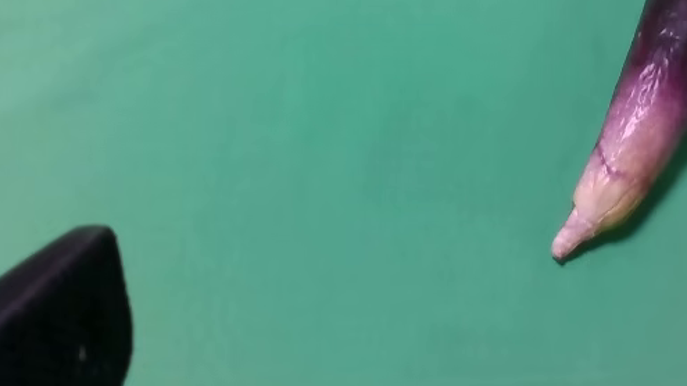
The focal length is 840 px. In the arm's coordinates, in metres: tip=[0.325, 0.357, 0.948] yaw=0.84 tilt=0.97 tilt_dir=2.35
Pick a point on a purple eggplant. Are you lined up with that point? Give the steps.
Purple eggplant: at (658, 90)
Spot straight below the gripper: below the image
Gap right in the image ~ 0.105 m
Gap up in the image ~ 0.142 m
Image right, in the arm's axes = (cos(yaw), sin(yaw)) = (cos(0.84), sin(0.84)) = (0.667, 0.745)
Image up, in the arm's axes = (-sin(yaw), cos(yaw)) = (-0.745, 0.667)
Move = gap right * image right + gap up * image up = 0.105 * (0.667, 0.745) + 0.142 * (-0.745, 0.667) = (-0.036, 0.173) m
New position = tip + move = (0.325, 0.357) + (-0.036, 0.173) = (0.289, 0.530) m
Distance to move = sqrt((-0.036)**2 + 0.173**2) = 0.177 m
Lined up (within 0.02 m)? 0.177 >= 0.02, so no
